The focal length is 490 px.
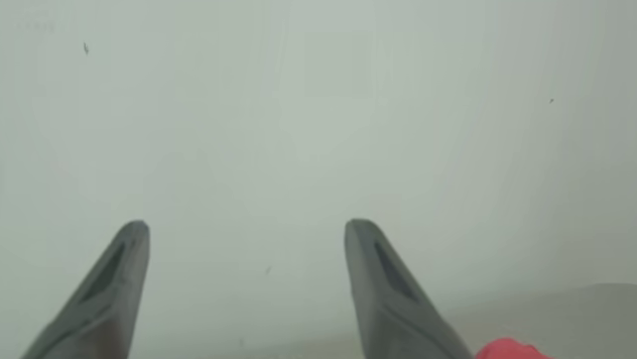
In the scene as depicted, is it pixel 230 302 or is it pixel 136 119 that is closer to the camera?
pixel 136 119

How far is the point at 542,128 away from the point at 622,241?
0.935ft

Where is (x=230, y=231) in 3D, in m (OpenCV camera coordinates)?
(-0.098, 0.058, 0.535)

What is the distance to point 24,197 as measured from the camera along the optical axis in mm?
430

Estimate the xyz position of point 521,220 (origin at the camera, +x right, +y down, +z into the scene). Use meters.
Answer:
(0.281, 0.059, 0.729)

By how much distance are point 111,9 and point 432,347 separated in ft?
1.48

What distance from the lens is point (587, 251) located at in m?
0.81

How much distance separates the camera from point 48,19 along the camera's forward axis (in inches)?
16.17

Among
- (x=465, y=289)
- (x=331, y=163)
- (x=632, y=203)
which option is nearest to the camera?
(x=331, y=163)

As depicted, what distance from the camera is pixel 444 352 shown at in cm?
7.4

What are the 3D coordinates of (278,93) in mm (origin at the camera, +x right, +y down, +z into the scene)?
(-43, -90, 524)

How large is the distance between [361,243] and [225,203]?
0.44 meters

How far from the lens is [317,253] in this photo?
0.59 metres

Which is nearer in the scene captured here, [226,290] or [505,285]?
[226,290]

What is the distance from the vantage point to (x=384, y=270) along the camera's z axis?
93 mm

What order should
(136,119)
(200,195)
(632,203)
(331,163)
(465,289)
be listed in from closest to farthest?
(136,119) → (200,195) → (331,163) → (465,289) → (632,203)

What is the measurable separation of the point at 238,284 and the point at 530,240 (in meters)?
0.44

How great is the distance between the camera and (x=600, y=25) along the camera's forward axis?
2.296ft

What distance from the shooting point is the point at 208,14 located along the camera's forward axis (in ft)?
1.55

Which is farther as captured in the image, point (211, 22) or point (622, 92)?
point (622, 92)

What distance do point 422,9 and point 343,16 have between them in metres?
0.10

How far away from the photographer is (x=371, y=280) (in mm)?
89

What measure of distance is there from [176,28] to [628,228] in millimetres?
758
